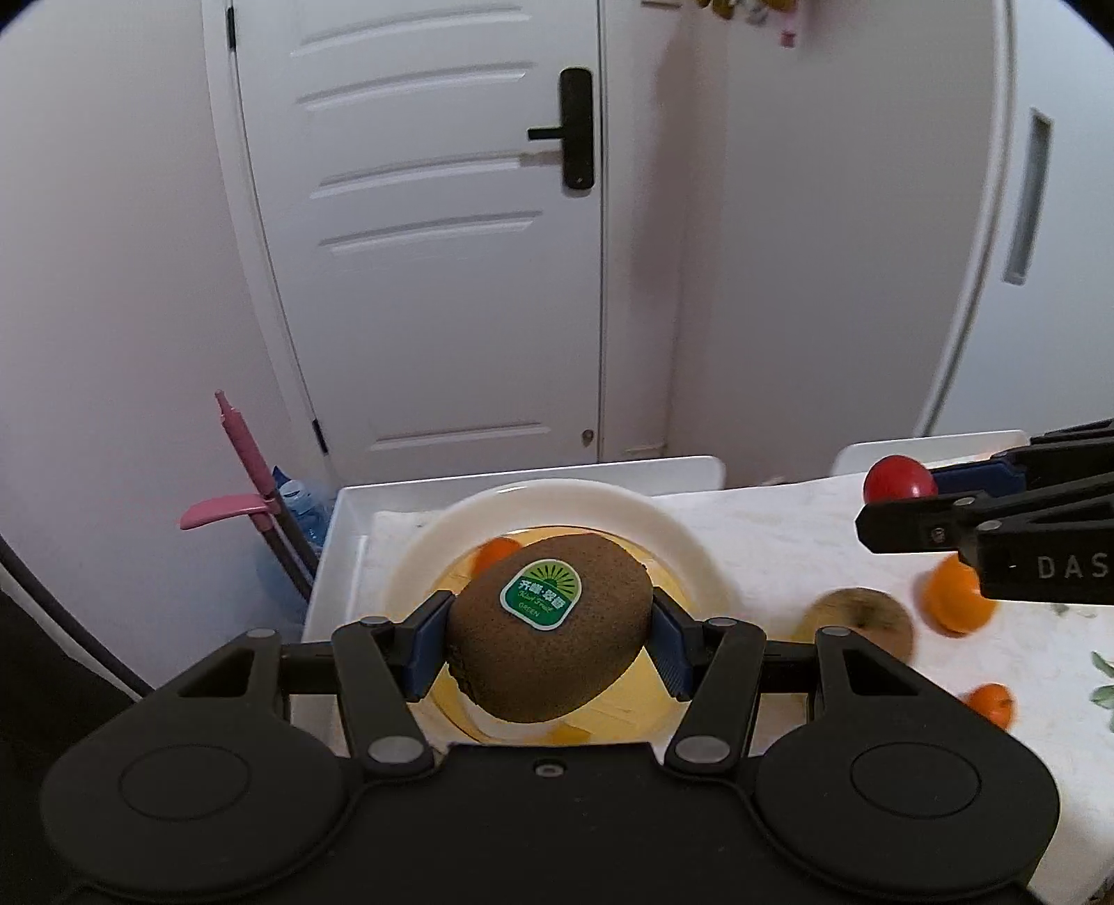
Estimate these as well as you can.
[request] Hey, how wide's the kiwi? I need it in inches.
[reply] ~2.3 inches.
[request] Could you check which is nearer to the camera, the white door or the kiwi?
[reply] The kiwi.
